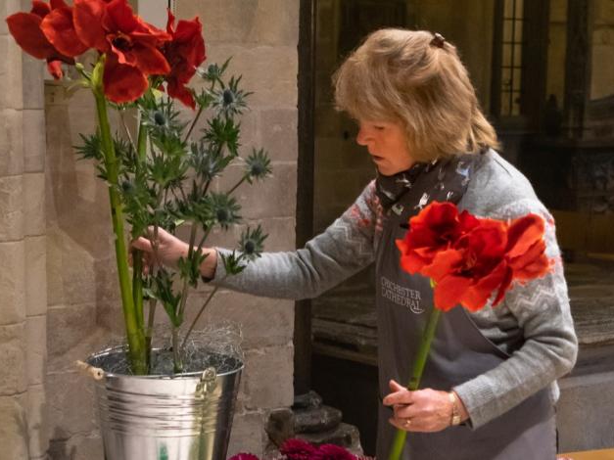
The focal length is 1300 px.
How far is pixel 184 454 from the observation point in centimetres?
216

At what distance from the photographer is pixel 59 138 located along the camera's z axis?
10.7 ft

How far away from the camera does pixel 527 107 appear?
6.79 metres

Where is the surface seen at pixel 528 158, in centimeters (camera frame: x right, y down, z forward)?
(117, -38, 685)

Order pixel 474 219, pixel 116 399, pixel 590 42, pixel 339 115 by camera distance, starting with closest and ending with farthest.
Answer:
1. pixel 474 219
2. pixel 116 399
3. pixel 339 115
4. pixel 590 42

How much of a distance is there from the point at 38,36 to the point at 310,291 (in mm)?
783

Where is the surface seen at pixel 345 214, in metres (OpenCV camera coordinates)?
(0.08, -0.03, 2.56)

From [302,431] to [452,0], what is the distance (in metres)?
2.46

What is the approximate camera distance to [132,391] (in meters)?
2.12

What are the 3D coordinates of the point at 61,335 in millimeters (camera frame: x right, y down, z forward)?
(-630, 270, 3329)

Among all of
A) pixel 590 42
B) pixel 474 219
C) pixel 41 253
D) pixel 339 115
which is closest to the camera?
pixel 474 219

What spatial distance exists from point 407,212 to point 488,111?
423cm

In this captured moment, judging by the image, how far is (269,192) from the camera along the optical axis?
11.9 ft

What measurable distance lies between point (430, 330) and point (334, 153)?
366 centimetres

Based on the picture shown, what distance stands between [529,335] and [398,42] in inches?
21.4

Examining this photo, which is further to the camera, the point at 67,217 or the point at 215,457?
the point at 67,217

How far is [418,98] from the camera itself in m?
2.21

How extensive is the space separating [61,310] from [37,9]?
1.37m

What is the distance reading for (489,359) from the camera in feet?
7.43

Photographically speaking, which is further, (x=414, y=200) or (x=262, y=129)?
(x=262, y=129)

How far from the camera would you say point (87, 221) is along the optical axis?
3.34 metres

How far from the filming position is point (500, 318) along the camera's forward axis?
226 cm

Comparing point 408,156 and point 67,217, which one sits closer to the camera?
point 408,156
